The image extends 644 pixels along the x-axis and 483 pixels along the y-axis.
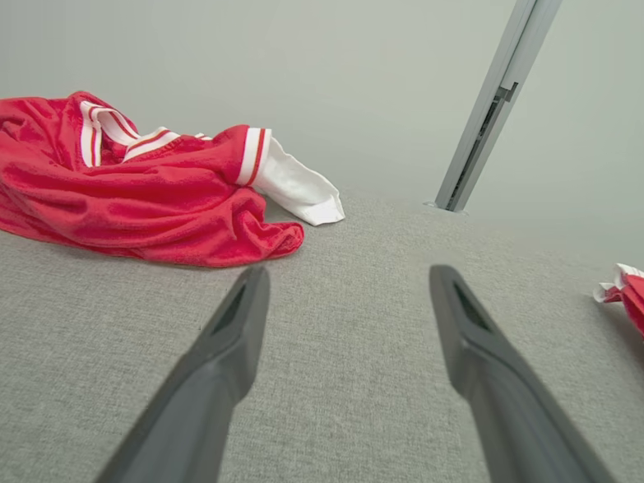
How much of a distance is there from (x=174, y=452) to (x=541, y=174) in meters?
0.894

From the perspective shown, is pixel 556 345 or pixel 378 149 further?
pixel 378 149

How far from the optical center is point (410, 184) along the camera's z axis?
32.98 inches

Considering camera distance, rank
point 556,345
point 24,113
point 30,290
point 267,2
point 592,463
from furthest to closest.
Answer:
1. point 267,2
2. point 24,113
3. point 556,345
4. point 30,290
5. point 592,463

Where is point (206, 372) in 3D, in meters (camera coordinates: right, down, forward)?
(-0.021, 0.024, 0.075)

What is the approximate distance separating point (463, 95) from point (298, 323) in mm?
649

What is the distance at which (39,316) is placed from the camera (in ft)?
0.739

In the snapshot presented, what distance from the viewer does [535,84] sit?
71.5 centimetres

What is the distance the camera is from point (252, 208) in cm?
30.7

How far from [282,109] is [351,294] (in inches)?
22.94

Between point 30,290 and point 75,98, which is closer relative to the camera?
point 30,290

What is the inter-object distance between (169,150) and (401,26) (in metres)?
0.538

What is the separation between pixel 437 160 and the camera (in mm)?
807

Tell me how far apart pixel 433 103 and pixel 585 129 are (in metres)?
0.307

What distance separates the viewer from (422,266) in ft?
1.114

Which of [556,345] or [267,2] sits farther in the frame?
[267,2]

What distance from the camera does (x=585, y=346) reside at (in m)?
0.287

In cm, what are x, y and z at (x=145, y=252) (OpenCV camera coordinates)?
(-11.2, 0.7, 26.9)

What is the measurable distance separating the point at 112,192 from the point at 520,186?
2.573 ft

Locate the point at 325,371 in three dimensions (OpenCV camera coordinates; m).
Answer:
(0.002, 0.073, 0.225)

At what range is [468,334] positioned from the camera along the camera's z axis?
0.252 feet

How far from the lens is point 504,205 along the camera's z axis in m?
0.845

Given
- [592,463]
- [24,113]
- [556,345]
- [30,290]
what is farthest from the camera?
[24,113]
